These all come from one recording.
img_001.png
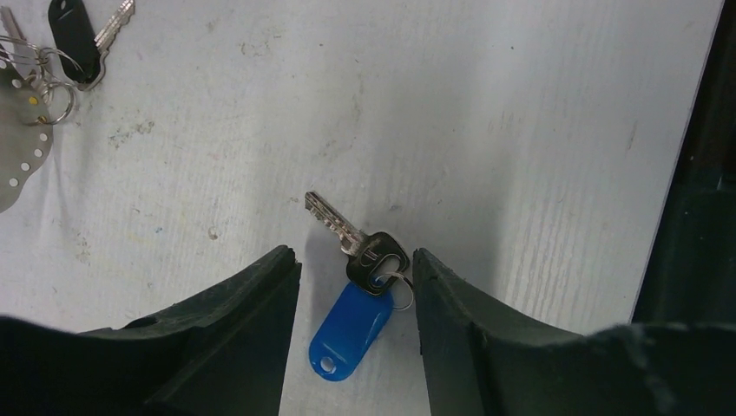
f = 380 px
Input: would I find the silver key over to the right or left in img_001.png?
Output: left
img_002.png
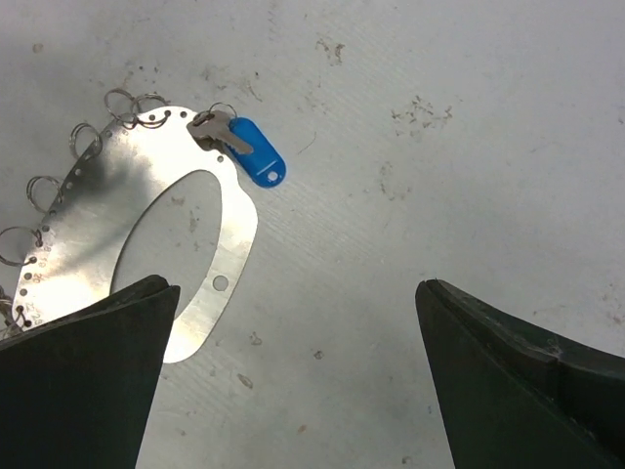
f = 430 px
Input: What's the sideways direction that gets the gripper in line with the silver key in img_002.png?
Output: left
